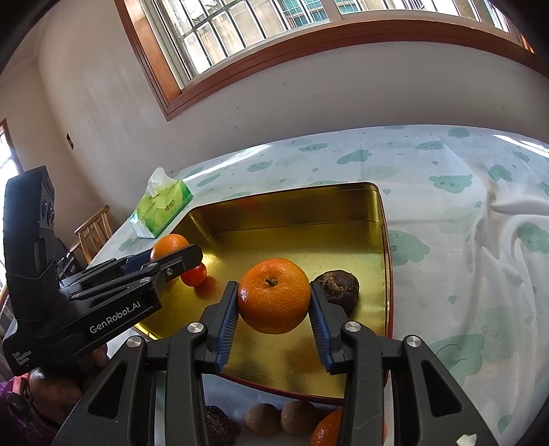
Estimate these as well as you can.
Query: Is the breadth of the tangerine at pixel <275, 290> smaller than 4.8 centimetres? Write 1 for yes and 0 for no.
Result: 1
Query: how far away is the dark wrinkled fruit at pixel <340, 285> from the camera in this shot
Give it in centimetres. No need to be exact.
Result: About 14 centimetres.
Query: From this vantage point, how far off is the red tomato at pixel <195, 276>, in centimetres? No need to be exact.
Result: Maybe 22 centimetres.
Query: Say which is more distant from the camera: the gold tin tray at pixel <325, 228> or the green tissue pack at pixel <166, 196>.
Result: The green tissue pack, I'd say.
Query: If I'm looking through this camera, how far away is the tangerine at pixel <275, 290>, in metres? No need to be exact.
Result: Close to 0.10 metres.
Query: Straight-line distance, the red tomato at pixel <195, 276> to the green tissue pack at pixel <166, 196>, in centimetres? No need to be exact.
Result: They're about 25 centimetres apart.
